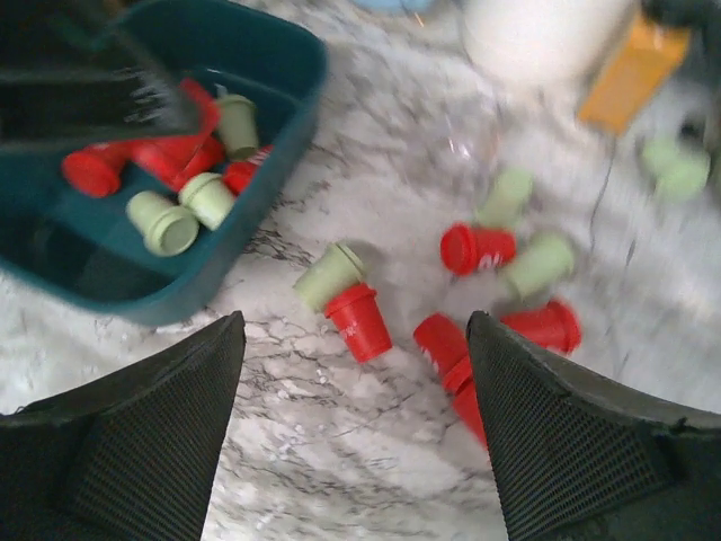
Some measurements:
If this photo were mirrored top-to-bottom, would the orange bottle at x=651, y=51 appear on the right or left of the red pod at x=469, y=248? Right
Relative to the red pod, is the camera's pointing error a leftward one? Yes
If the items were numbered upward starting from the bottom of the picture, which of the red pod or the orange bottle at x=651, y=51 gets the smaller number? The red pod
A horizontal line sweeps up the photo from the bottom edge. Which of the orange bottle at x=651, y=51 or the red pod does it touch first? The red pod
